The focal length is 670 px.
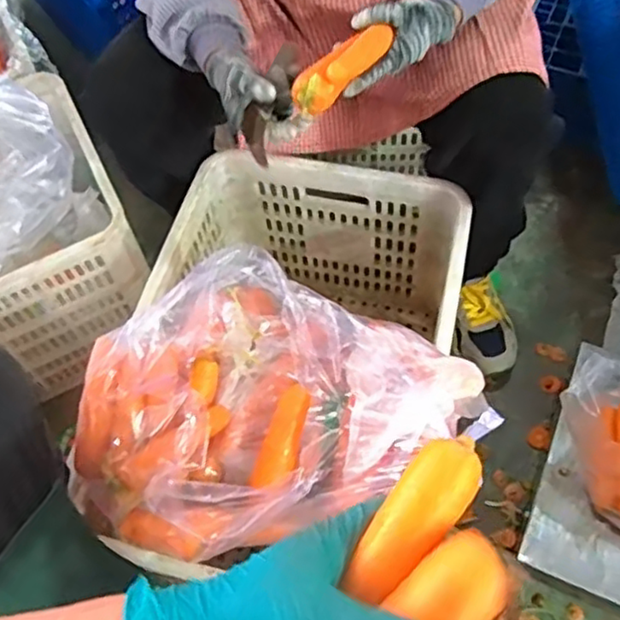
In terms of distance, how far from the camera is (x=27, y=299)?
884 mm

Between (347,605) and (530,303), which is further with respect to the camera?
(530,303)

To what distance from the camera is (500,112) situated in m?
0.703

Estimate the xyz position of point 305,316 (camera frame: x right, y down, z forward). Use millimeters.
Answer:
(-5, 6, 655)

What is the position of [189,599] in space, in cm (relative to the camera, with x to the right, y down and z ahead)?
(-6.0, 14.3, 33.5)

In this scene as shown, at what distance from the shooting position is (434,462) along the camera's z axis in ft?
1.137

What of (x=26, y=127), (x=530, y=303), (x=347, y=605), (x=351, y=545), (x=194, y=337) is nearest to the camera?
(x=347, y=605)

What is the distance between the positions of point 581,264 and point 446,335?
45.0 cm

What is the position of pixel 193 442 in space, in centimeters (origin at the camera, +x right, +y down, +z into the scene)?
(-10.8, 12.3, 62.5)

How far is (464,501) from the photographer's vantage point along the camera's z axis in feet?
1.123

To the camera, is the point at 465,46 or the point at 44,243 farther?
the point at 44,243

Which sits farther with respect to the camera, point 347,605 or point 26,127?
point 26,127

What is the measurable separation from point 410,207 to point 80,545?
549 millimetres

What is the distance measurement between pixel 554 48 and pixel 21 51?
0.820 meters

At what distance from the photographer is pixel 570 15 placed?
107.9cm

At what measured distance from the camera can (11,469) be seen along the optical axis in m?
0.526

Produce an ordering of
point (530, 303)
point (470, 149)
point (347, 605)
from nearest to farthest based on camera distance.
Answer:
point (347, 605) < point (470, 149) < point (530, 303)

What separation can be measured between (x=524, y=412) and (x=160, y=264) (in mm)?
557

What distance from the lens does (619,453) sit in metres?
0.778

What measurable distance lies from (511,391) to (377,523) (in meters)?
0.699

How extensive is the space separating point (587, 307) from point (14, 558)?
87.1 cm

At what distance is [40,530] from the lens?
1.732 ft

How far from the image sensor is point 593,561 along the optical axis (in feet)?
2.611
